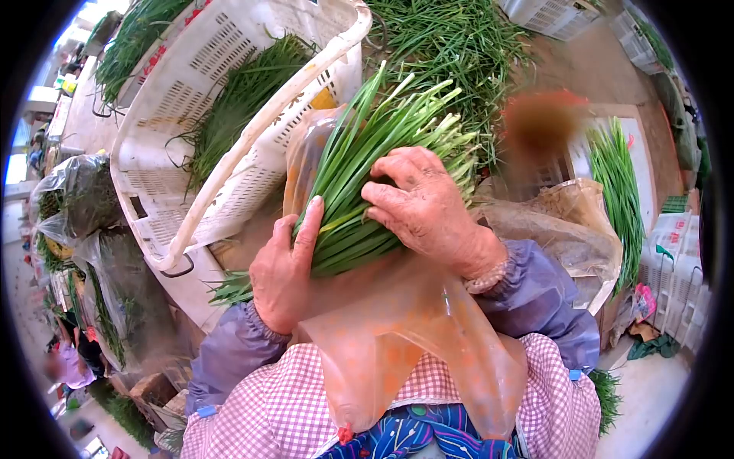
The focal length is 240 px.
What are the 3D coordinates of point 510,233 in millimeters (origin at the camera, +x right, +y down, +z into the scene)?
(303, 3, 405)

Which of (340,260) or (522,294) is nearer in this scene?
(522,294)

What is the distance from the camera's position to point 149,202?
443 millimetres

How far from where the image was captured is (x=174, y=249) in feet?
1.14

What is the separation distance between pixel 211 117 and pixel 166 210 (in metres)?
0.38

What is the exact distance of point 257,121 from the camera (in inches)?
12.06

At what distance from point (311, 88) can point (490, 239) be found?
0.38 meters

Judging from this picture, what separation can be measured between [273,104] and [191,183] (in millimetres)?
525

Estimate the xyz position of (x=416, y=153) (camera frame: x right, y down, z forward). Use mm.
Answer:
(54, -75, 211)

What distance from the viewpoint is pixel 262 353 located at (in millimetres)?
223

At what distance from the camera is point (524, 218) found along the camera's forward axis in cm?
37.3

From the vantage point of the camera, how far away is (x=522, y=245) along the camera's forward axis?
0.22 metres

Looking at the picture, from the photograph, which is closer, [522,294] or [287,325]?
[522,294]

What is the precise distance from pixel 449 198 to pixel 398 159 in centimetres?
5.8

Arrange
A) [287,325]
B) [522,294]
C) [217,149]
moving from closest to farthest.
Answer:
[522,294] → [287,325] → [217,149]

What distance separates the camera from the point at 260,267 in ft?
0.81

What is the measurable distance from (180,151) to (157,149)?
4.74 inches

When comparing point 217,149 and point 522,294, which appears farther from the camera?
point 217,149

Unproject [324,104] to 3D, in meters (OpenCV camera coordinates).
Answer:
(-0.076, -0.271, 0.444)

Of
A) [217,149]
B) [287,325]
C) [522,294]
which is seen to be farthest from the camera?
[217,149]

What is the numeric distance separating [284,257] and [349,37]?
1.114 feet

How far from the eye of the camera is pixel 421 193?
7.74 inches

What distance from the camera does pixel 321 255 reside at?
256mm
